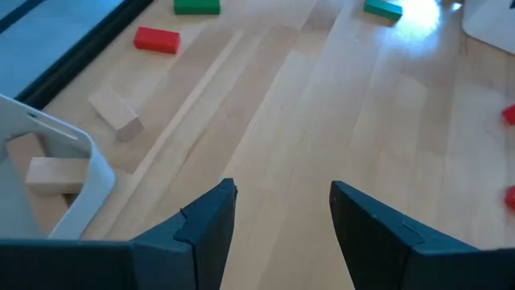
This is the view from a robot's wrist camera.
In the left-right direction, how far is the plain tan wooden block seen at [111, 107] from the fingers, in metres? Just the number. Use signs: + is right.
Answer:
-0.190
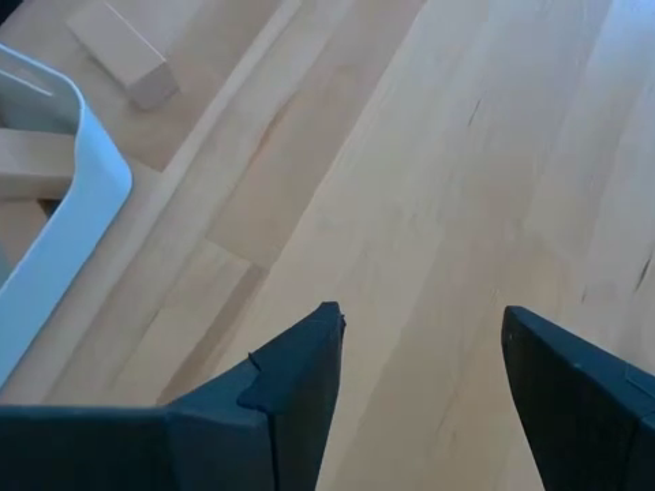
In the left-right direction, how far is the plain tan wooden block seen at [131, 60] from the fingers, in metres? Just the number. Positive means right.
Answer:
-0.169
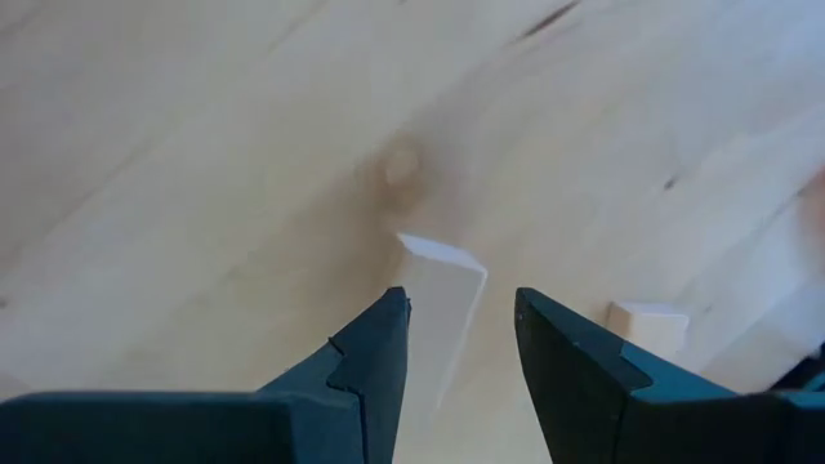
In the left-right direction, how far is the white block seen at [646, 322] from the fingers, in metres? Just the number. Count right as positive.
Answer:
0.094
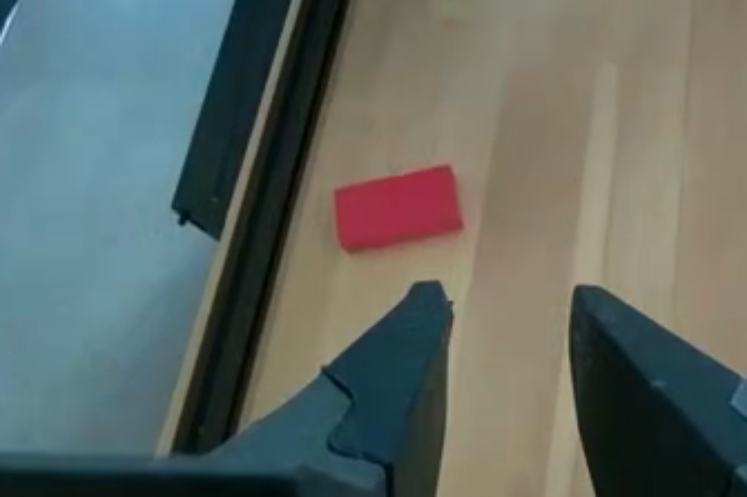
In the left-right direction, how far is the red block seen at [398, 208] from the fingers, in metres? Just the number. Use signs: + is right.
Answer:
-0.035
